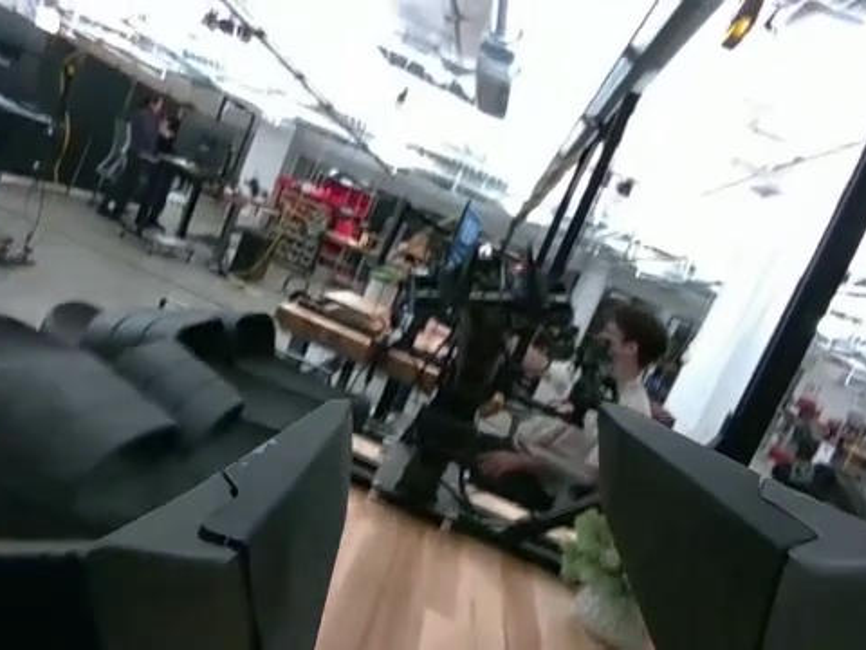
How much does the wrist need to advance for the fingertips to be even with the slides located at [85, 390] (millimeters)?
154

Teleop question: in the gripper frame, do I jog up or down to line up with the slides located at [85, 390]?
down

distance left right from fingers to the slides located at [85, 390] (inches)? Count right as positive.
-6.9

